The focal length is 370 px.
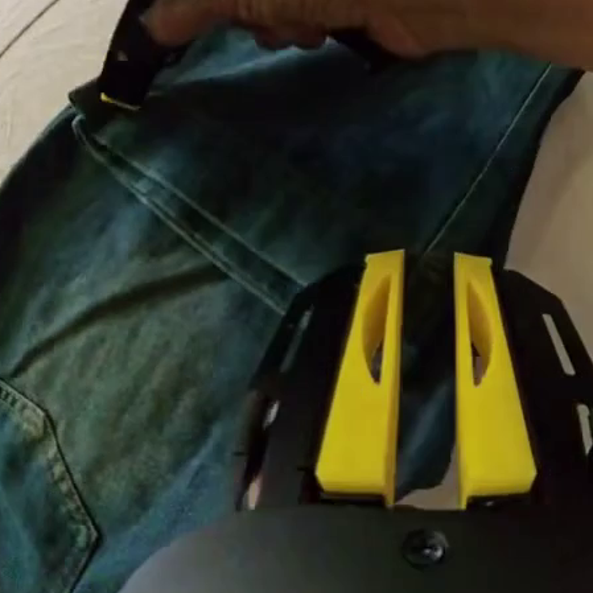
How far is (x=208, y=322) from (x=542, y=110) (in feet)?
0.707

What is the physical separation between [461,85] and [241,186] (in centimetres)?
13.6

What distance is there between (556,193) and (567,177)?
17mm

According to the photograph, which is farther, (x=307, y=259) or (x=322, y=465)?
(x=307, y=259)

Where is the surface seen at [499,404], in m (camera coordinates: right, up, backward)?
(0.041, -0.024, -0.068)

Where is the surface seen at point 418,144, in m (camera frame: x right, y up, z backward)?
(0.059, 0.079, -0.173)

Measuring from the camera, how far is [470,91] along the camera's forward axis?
0.174m

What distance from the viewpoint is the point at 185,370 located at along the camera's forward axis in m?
0.174

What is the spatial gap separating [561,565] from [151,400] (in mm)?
173

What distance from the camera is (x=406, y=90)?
18.1cm

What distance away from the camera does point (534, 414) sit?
64 mm

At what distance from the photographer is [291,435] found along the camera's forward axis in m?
0.076

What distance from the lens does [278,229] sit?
178 millimetres

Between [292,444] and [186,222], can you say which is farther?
[186,222]

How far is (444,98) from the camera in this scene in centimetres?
17.6

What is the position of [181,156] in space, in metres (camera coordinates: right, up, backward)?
(-0.066, 0.072, -0.194)

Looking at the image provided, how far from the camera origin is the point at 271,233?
7.00 inches

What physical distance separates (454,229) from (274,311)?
0.308ft

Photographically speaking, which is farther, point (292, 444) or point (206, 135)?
point (206, 135)

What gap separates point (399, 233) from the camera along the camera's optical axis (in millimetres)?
166
